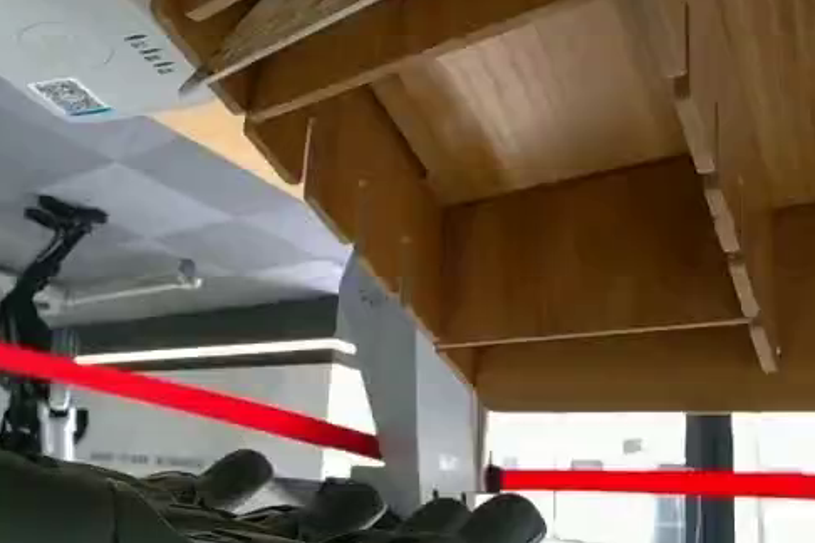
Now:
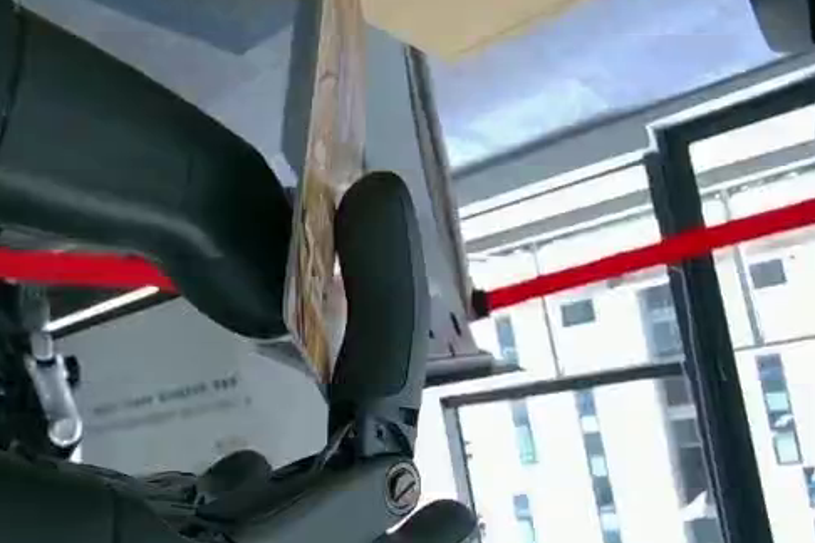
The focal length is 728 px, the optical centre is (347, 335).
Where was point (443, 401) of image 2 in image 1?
hidden
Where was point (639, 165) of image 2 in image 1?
hidden
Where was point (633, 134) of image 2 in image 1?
hidden
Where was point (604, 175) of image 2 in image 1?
hidden
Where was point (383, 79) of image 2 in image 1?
hidden
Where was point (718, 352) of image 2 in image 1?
out of view
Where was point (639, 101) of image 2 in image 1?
hidden
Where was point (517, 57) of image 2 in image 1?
hidden
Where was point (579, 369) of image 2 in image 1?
out of view
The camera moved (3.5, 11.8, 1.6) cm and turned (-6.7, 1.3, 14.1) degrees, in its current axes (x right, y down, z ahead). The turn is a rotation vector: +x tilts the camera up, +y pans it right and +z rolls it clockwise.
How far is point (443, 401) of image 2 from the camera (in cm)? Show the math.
In image 1: hidden, so can't triangulate
Depth by eye: about 438.2 cm
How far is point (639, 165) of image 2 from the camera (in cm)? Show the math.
In image 1: hidden, so can't triangulate
Depth by eye: about 358.4 cm
